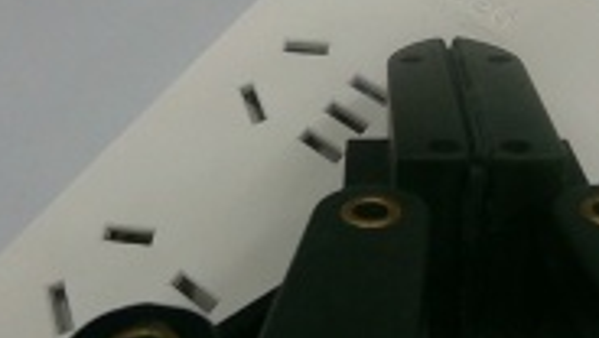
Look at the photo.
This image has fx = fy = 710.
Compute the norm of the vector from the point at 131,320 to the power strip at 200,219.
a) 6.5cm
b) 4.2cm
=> b
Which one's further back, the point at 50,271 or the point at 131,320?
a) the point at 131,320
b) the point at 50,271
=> b
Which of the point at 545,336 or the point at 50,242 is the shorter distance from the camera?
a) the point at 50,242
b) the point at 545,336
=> b
